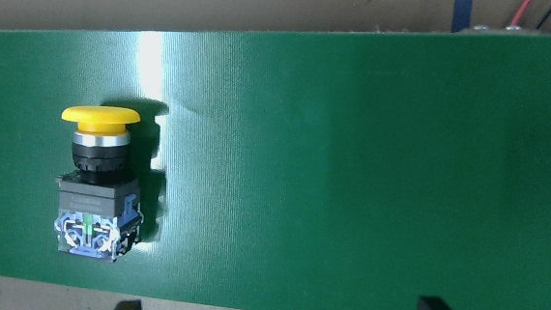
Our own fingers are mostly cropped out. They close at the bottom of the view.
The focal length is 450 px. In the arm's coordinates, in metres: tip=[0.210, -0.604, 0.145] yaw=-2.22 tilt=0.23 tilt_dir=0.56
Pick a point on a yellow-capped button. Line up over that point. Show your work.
Yellow-capped button: pixel (97, 120)
Where the gripper would land: (298, 250)
Offset right in the image ≈ -0.097 m
Offset up in the image ≈ 0.072 m
Image right, in the arm's axes = (cos(yaw), sin(yaw)) = (cos(-2.22), sin(-2.22)) = (-0.605, -0.797)
Image up, in the arm's axes = (-sin(yaw), cos(yaw)) = (0.797, -0.605)
Move = offset right × image right + offset up × image up = -0.097 × (-0.605, -0.797) + 0.072 × (0.797, -0.605) = (0.116, 0.034) m
New position = tip + move = (0.210, -0.604) + (0.116, 0.034) = (0.326, -0.570) m
Distance to move = √(0.116² + 0.034²) = 0.121 m
Lined up before moving (within 0.02 m)? 0.121 ≥ 0.02, so no
